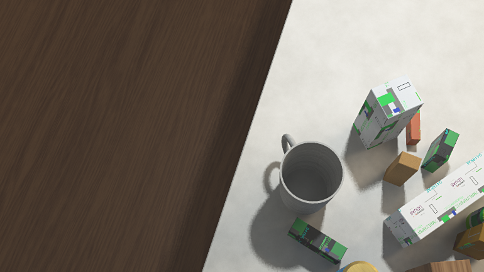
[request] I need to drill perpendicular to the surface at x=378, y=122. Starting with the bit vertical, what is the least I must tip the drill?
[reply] 90°
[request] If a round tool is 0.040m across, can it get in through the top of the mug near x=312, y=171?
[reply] yes
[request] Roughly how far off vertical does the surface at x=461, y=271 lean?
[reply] 90°
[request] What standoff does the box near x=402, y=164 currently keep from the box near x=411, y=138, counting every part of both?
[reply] 0.053m
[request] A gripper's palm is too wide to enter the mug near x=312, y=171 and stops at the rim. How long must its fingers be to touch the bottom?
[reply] 0.118m
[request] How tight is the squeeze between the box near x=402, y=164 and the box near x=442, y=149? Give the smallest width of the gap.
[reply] 0.032m
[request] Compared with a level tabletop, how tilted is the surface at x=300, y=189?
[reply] 0°
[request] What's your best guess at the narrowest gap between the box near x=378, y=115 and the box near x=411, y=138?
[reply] 0.014m
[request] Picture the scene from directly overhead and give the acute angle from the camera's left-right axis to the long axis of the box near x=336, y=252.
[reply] 32°
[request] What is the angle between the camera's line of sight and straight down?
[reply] 19°
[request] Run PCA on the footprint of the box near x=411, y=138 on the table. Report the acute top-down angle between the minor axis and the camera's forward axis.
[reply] 85°
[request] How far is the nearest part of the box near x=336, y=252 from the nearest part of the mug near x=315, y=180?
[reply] 0.011m
